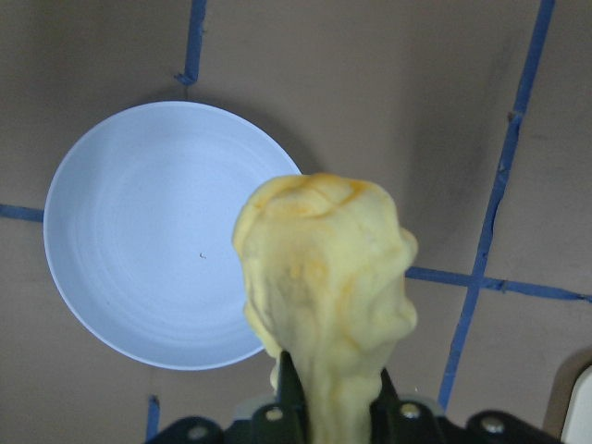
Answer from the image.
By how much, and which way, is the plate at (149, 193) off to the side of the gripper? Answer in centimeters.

left by 12.5 cm

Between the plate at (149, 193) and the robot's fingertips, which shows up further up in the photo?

the plate at (149, 193)

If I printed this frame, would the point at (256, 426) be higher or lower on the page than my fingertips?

lower

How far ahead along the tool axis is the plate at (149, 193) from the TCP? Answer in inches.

approx. 6.8 in

